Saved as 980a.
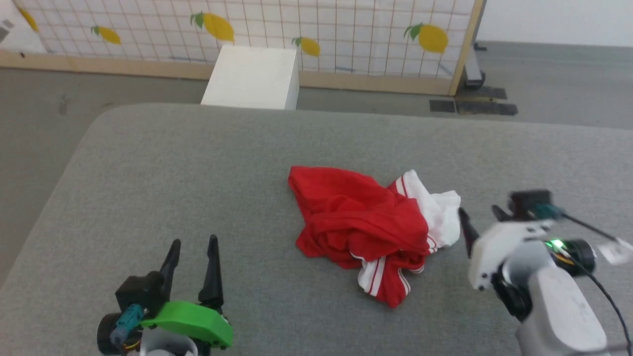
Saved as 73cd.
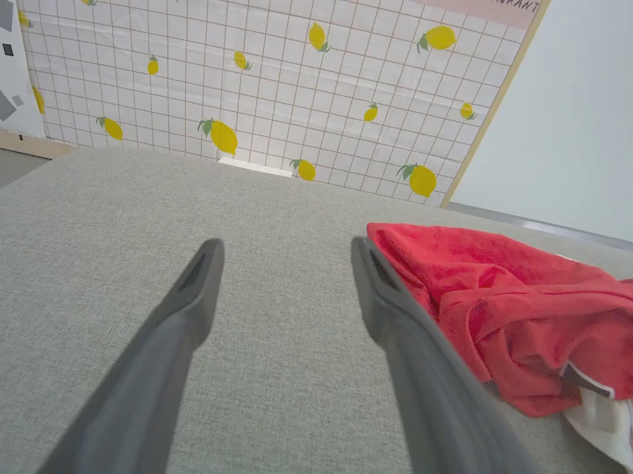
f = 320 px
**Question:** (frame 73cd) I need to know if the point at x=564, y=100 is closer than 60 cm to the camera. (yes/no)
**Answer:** No

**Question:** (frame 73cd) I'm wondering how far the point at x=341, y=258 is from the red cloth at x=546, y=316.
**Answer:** 15.2 cm

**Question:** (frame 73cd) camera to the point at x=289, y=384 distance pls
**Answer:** 19.8 cm

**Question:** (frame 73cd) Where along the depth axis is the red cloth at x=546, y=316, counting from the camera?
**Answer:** 20.2 cm

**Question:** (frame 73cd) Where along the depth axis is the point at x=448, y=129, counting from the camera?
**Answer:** 88.0 cm

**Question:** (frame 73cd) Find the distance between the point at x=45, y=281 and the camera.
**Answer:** 20.6 cm

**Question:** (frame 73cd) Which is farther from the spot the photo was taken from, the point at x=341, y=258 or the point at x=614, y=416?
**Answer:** The point at x=341, y=258

